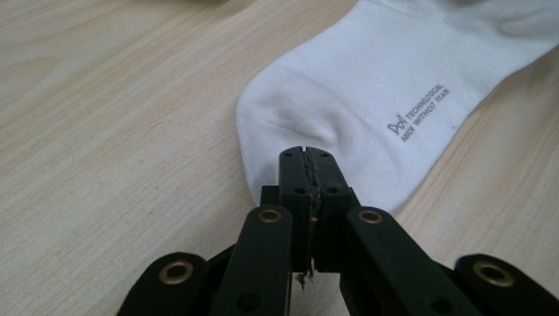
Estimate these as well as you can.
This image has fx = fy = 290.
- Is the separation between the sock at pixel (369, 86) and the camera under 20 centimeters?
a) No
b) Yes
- b
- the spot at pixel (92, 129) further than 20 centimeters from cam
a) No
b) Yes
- a
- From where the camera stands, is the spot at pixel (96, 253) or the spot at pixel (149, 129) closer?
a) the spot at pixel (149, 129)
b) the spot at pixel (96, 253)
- b
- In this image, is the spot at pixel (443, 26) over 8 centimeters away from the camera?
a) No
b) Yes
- b
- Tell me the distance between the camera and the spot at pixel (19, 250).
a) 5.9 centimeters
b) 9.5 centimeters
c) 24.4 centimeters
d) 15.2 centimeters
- b
